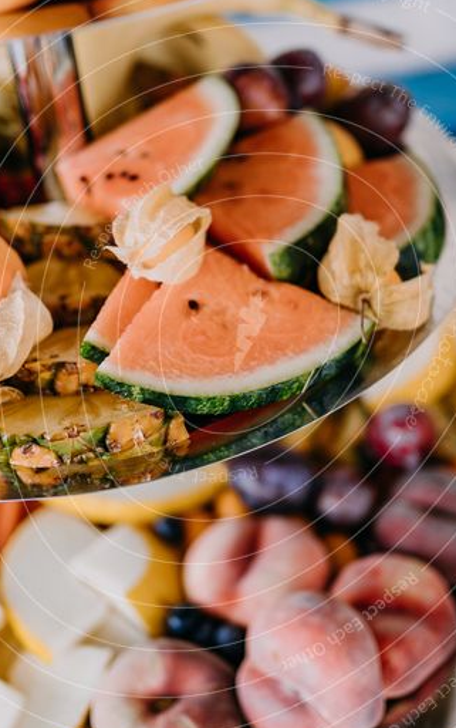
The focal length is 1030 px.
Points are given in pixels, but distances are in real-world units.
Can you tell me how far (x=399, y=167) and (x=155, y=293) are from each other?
22 centimetres

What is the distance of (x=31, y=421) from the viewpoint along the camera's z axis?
39 cm

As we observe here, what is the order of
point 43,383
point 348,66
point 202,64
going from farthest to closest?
point 348,66
point 202,64
point 43,383

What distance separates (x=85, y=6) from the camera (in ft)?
1.25

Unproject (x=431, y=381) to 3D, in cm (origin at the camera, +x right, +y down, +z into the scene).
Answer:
(12, 1, 63)

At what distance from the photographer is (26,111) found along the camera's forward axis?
0.53 meters

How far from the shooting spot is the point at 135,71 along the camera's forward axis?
64cm

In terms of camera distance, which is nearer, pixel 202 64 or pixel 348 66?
pixel 202 64

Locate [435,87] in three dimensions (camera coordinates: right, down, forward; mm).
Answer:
(184, -246, 916)

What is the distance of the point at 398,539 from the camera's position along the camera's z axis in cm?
55

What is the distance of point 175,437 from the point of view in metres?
0.41

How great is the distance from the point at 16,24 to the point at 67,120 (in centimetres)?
16

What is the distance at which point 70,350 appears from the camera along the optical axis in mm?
421

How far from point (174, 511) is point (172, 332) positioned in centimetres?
17

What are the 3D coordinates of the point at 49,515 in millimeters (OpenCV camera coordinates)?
(-99, 84, 571)

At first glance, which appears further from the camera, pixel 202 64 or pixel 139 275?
pixel 202 64

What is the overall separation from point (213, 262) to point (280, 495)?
165 mm

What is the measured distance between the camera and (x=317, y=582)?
1.75 feet

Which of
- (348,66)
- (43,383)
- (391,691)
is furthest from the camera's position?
(348,66)

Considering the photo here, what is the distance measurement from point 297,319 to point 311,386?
0.03m

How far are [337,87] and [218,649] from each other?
0.39 meters

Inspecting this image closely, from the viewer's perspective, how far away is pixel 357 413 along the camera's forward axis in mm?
612

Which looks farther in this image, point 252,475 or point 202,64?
point 202,64
